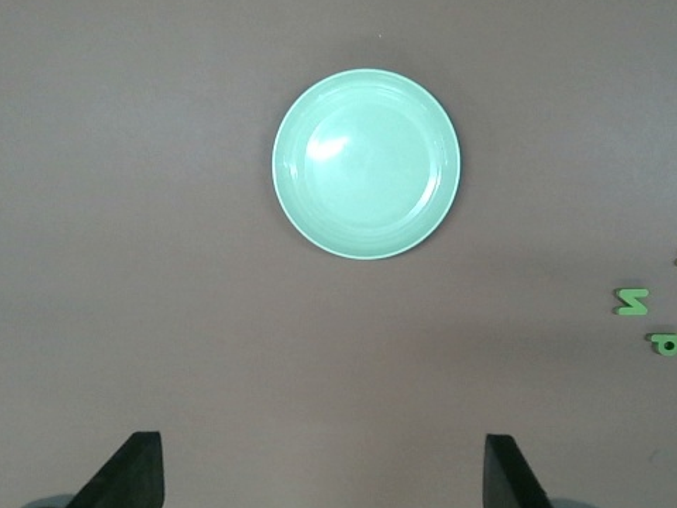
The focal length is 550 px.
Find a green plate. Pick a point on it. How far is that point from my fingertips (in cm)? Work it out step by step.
Where the fingertips would meet: pixel (322, 465), depth ≈ 16.4 cm
Green plate: pixel (367, 162), depth ≈ 60.0 cm
Ahead = object depth - fingertip depth = 60.0 - 16.4 = 43.6 cm
Right of the fingertips ≈ 2.2 cm
Down from the fingertips ≈ -16.7 cm
Straight-line distance = √(ahead² + right² + down²) = √(43.6² + 2.2² + (-16.7)²) = 46.7 cm
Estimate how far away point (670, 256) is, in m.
0.603
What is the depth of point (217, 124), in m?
0.607
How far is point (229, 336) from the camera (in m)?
0.638
